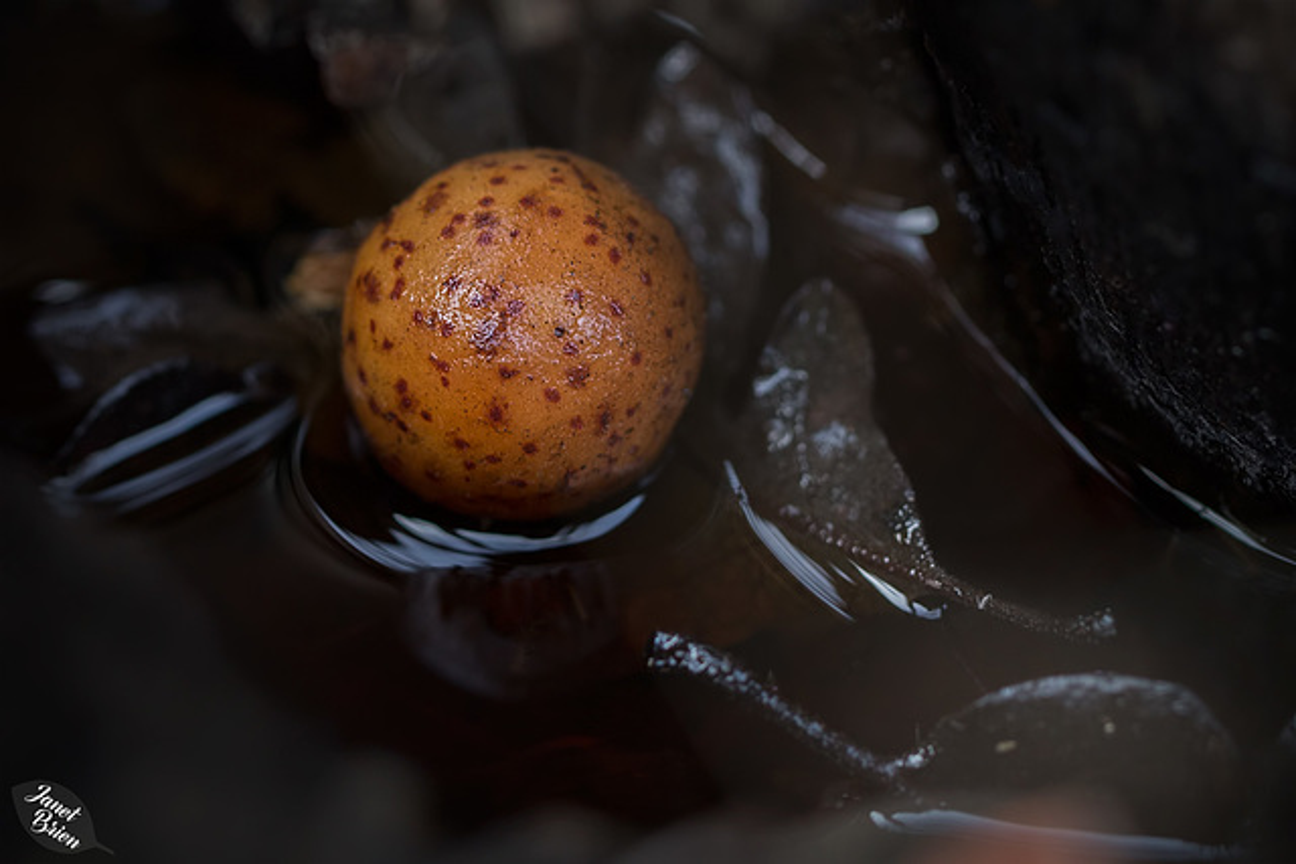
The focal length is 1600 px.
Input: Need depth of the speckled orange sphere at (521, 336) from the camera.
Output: about 5.2 centimetres
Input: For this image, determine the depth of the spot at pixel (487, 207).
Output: about 5.3 centimetres
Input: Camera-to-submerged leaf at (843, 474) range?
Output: about 5.8 centimetres
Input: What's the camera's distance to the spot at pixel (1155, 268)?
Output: about 5.0 centimetres
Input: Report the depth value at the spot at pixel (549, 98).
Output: about 6.7 centimetres
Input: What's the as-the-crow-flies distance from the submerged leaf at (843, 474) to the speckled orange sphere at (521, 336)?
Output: about 1.3 centimetres
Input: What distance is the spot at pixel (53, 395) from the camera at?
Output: about 6.2 centimetres
